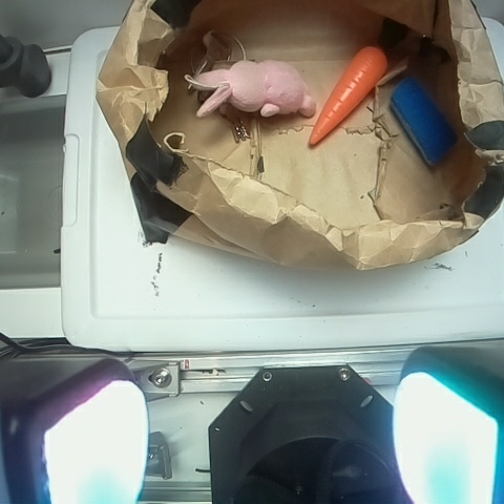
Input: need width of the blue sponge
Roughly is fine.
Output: Close to 1 in.
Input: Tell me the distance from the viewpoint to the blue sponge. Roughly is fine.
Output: Depth: 11 in.
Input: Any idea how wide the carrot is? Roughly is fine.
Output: Probably around 1 in.
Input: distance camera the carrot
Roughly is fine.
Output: That's 11 in.
